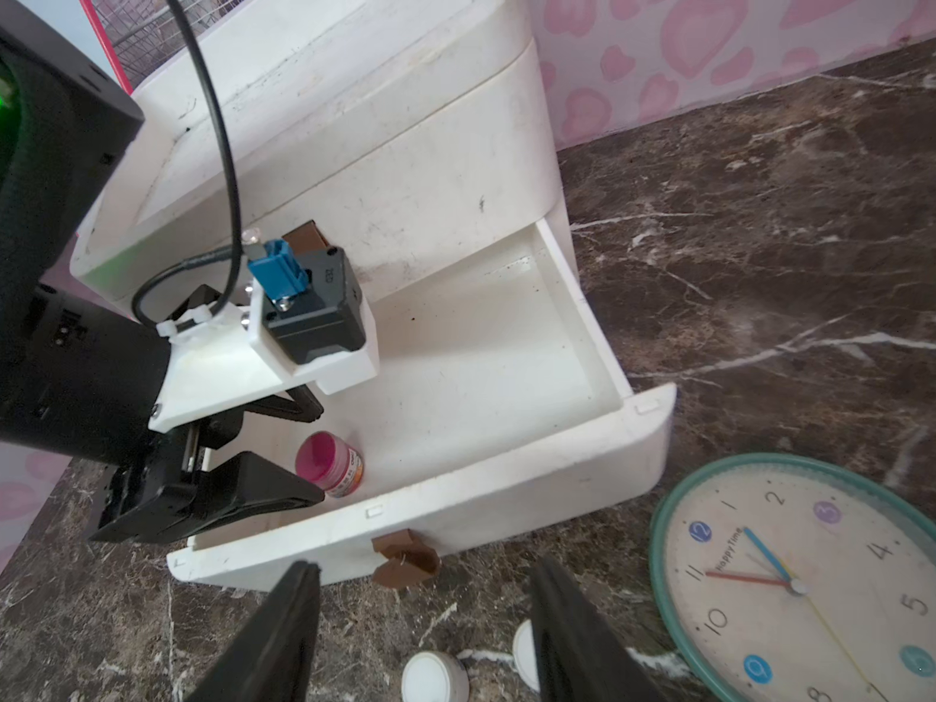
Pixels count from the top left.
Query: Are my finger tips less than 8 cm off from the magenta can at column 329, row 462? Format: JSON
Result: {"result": false}
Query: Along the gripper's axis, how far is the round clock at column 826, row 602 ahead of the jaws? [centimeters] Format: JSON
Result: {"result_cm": 5.7}
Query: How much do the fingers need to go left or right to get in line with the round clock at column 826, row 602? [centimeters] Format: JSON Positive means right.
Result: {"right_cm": 19.1}
